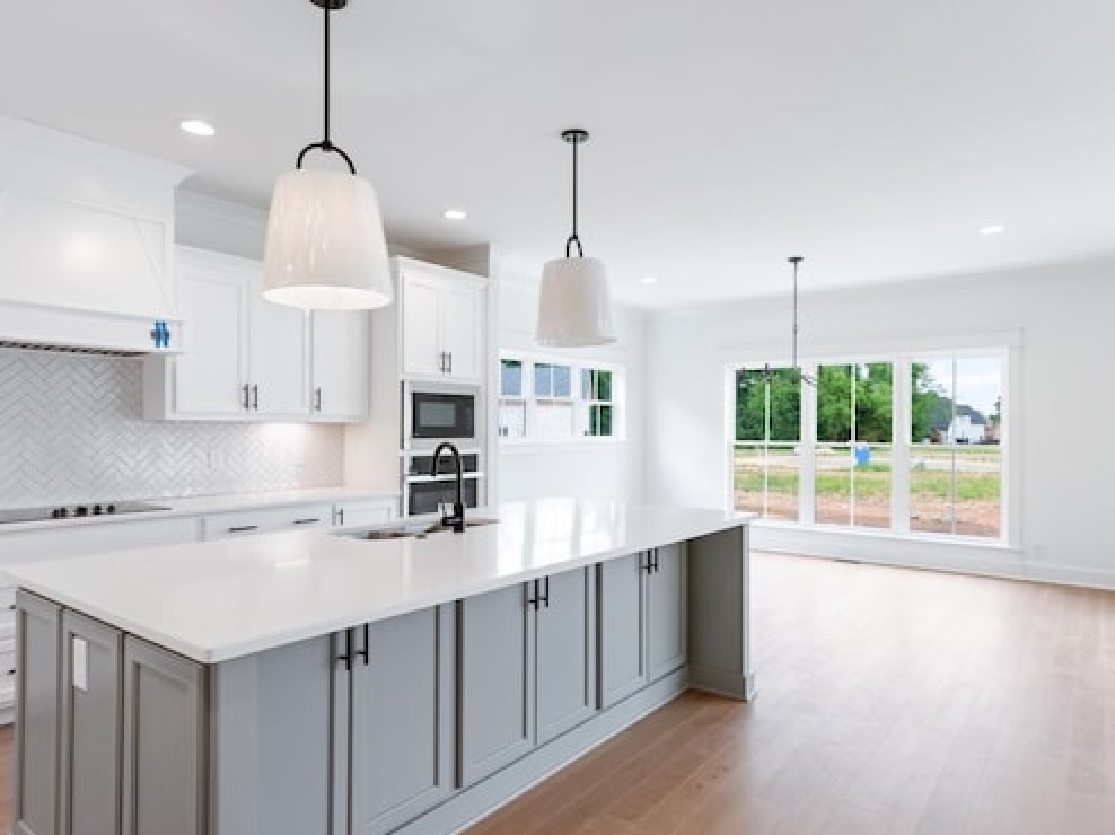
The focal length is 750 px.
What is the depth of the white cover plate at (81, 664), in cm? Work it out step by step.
Edge pixels: (80, 637), (80, 690)
Actual size ≈ 14.0 cm
Apparent size = 690 - 637 = 53 px
Depth = focal length · actual size / apparent size = 750 · 14.0 / 53 = 198.1 cm
